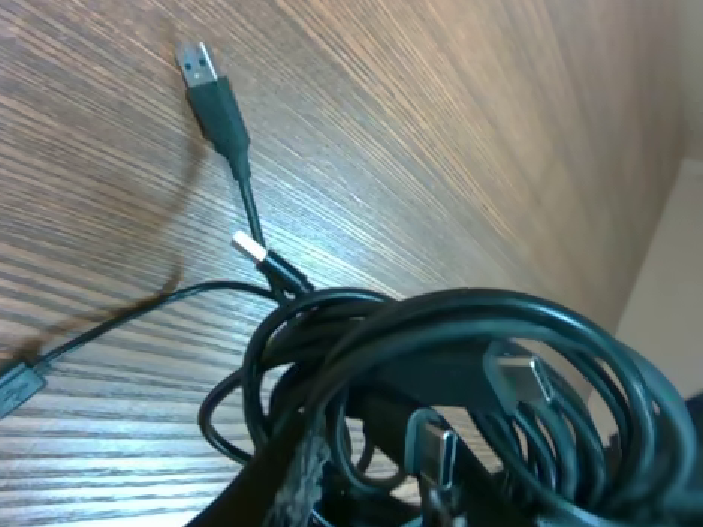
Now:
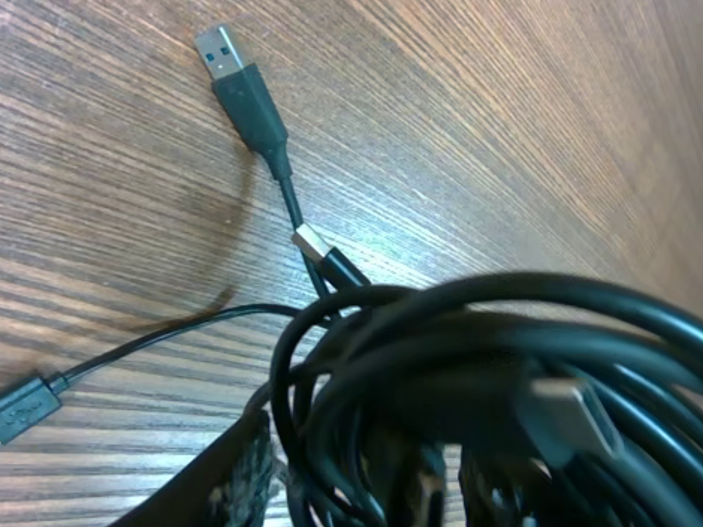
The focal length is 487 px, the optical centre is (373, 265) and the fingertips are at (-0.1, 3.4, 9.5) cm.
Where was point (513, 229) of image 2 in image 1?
[435, 231]
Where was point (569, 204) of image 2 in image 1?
[483, 212]
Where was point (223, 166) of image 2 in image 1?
[190, 167]
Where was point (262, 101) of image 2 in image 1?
[230, 110]
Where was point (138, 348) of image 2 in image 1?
[107, 324]
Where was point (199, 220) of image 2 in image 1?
[168, 213]
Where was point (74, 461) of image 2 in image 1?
[42, 425]
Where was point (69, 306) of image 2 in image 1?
[50, 284]
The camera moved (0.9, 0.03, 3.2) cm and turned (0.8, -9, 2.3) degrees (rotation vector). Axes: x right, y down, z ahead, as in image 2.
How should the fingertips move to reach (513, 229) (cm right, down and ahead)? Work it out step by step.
Match in image 1: (435, 231)
Lens distortion: small
Without the rotation = (435, 231) rotated by (-0.8, 9, -2.3) degrees = (514, 233)
Parallax in y = 233 - 229 = 4 px, too small to triangulate
Estimated depth: about 28.2 cm
Right of the camera = (x - centre x) * depth / focal length = (513 - 373) * 28.2 / 487 = 8.1 cm
Down from the camera = (y - centre y) * depth / focal length = (229 - 265) * 28.2 / 487 = -2.1 cm
From the fingertips = (right, down, depth) - fingertips = (8.1, -2.1, 28.2) - (-0.1, 3.4, 9.5) = (8.2, -5.5, 18.7) cm
Would closing now pinch that exact spot? no
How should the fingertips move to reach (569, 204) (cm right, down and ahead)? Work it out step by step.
Match in image 1: (483, 212)
Lens distortion: small
Without the rotation = (483, 212) rotated by (-0.8, 9, -2.3) degrees = (565, 210)
Parallax in y = 210 - 204 = 6 px, too small to triangulate
Estimated depth: about 31.8 cm
Right of the camera = (x - centre x) * depth / focal length = (569 - 373) * 31.8 / 487 = 12.8 cm
Down from the camera = (y - centre y) * depth / focal length = (204 - 265) * 31.8 / 487 = -4.0 cm
From the fingertips = (right, down, depth) - fingertips = (12.8, -4.0, 31.8) - (-0.1, 3.4, 9.5) = (12.9, -7.4, 22.3) cm
Would closing now pinch that exact spot? no
